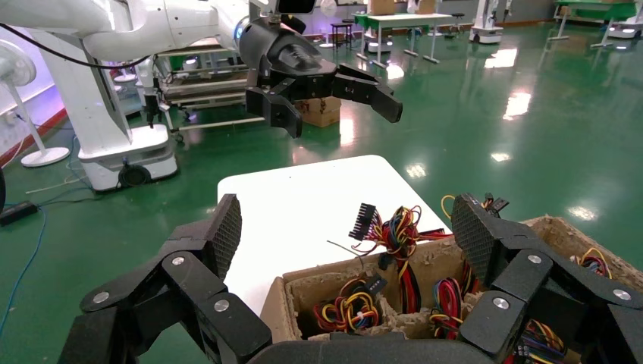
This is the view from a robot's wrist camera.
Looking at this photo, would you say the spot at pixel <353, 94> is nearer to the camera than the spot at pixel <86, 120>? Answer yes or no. Yes
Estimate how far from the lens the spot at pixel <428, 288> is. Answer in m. ~0.476 m
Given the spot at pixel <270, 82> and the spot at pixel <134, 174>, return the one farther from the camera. The spot at pixel <134, 174>
